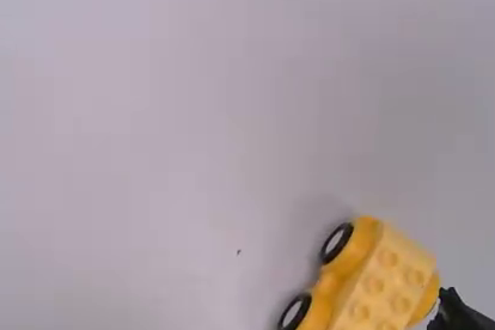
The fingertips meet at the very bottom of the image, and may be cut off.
Looking through the camera, the yellow curved block is about 235 millimetres away.
With respect to the fingers, the yellow curved block is located on the right.
